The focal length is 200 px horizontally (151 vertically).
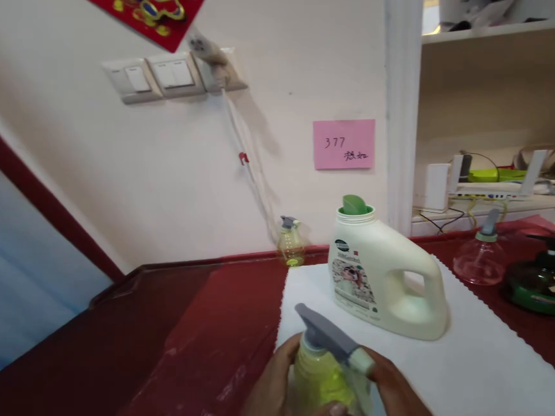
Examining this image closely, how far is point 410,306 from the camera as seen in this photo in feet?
0.91

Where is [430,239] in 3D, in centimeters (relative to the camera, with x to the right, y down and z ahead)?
(42.9, 11.9, 50.6)

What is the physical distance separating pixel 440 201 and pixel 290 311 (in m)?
0.53

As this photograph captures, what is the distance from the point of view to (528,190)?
1.551 ft

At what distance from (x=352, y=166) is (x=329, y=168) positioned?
0.06m

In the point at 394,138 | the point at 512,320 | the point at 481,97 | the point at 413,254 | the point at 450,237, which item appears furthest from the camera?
the point at 481,97

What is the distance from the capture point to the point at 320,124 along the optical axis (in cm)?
43.0

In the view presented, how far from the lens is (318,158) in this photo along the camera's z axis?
46.5 centimetres

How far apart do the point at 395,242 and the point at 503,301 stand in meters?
0.30

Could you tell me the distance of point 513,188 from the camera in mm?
501

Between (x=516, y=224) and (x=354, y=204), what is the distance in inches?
23.47

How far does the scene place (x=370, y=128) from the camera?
0.42 m

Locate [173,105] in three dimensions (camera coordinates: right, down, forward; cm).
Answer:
(-20.6, -27.4, 44.9)

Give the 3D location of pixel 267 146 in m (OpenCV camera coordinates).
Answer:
(-0.022, -0.186, 0.471)

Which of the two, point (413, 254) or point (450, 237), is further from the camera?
point (450, 237)

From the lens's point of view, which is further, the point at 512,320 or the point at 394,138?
the point at 394,138

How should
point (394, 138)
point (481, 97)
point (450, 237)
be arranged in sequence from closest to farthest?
point (394, 138) < point (450, 237) < point (481, 97)

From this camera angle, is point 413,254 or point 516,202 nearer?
point 413,254

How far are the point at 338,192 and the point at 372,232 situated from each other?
0.863ft

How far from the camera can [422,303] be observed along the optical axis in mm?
277

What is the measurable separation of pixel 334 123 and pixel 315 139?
58 millimetres

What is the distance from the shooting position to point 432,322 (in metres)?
0.26

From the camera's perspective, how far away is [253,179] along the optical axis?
50.5 cm
